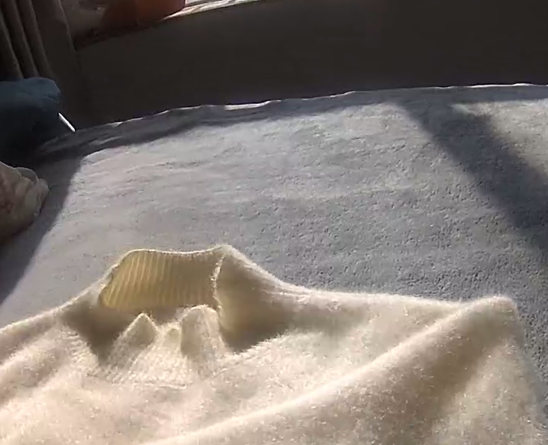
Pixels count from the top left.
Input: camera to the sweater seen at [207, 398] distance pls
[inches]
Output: roughly 11.0 inches
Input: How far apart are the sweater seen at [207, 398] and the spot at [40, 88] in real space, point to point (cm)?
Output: roughly 86.6 centimeters
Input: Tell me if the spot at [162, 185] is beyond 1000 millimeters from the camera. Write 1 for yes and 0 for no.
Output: 0
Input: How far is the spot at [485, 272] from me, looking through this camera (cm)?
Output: roughly 35.0 centimeters
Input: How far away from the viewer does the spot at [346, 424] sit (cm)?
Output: roughly 22.6 centimeters
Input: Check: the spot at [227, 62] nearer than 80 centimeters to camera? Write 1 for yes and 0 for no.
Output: 0
